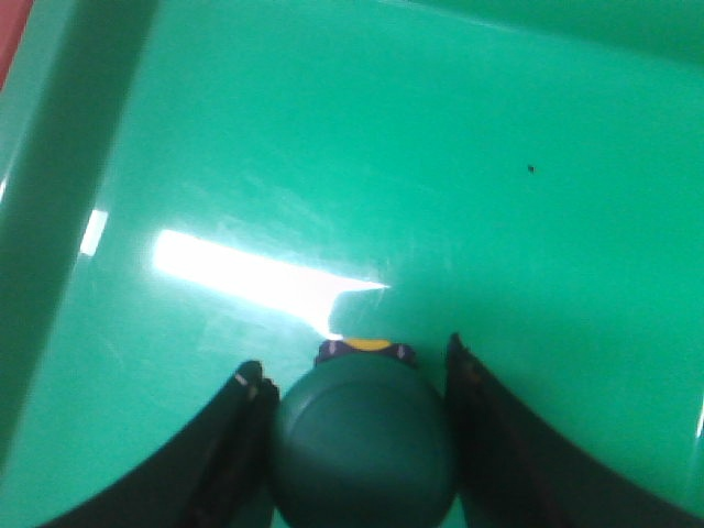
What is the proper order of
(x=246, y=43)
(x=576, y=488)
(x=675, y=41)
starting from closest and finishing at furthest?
(x=576, y=488), (x=675, y=41), (x=246, y=43)

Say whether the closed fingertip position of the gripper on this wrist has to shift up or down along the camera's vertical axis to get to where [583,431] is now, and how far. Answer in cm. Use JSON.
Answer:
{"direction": "down", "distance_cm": 2.6}

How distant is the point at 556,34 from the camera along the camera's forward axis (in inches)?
7.29

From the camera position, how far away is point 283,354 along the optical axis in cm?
18.3

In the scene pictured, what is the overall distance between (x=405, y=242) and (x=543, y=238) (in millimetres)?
46

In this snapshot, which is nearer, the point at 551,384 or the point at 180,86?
the point at 551,384

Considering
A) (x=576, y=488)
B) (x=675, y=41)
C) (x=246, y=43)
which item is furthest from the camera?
(x=246, y=43)

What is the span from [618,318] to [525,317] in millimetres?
30

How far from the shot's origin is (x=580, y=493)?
66 millimetres

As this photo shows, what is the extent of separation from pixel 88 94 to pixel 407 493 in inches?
6.35

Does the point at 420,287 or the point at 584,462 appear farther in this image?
the point at 420,287

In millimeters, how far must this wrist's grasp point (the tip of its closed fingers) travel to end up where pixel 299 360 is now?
69

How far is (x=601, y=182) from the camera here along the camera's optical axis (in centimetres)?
18.3

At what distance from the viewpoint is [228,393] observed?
97mm

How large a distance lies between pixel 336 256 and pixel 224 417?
10.2 centimetres

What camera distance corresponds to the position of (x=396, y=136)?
189mm

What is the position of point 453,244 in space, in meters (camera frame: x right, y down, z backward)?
(0.036, -0.002, -0.184)

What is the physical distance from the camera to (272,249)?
0.614ft

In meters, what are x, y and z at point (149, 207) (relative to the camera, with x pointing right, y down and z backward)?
(-0.070, -0.015, -0.190)

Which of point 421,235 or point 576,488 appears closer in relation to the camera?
point 576,488

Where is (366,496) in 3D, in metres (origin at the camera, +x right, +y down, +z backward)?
(0.003, 0.041, -0.092)

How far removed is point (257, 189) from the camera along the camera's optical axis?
190 millimetres

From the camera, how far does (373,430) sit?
0.096m

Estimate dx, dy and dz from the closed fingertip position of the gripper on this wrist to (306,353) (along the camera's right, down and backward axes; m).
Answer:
(-0.017, 0.003, -0.066)

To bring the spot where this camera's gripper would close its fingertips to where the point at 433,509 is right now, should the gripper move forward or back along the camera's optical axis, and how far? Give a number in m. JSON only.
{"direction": "back", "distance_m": 0.024}

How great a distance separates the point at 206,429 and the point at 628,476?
0.479 feet

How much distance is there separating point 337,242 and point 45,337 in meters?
0.103
